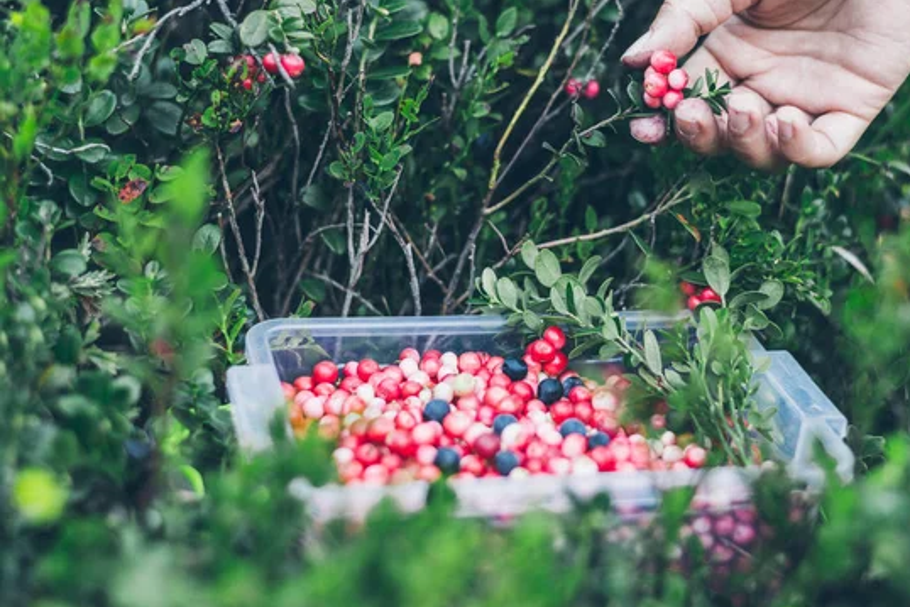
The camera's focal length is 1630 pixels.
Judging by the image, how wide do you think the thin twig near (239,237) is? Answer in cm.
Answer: 0.3 centimetres
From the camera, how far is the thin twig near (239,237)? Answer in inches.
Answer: 31.4 inches
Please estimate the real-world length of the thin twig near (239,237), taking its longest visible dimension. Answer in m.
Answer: 0.089 metres
